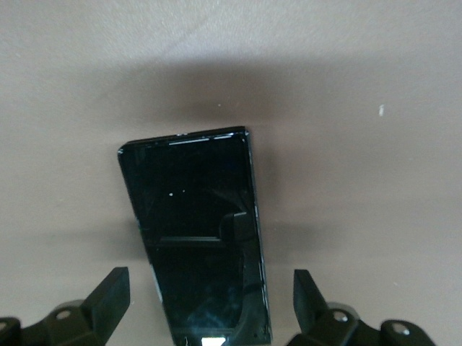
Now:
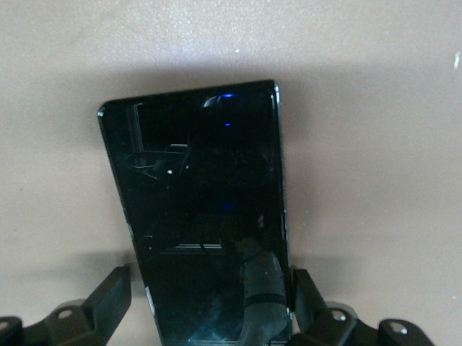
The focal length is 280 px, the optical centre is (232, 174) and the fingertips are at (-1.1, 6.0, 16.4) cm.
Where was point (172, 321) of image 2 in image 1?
[176, 306]
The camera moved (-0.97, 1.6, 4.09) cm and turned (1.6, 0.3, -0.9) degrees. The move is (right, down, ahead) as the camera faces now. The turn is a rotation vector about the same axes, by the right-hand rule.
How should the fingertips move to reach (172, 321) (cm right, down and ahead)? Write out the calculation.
In image 1: (176, 306)
Lens distortion: small
With the camera's turn undone = (176, 306) rotated by (-1.6, -0.3, 0.9) degrees = (172, 315)
Parallax in y = 315 - 321 = -6 px, too small to triangulate
Depth: about 14.5 cm
Right of the camera = (x - centre x) * depth / focal length = (172 - 232) * 14.5 / 280 = -3.1 cm
Down from the camera = (y - centre y) * depth / focal length = (321 - 174) * 14.5 / 280 = 7.6 cm
From the fingertips = (right, down, depth) - fingertips = (-3.1, 7.6, 14.5) - (-1.1, 6.0, 16.4) = (-2.0, 1.6, -1.9) cm
Between the fingers? maybe
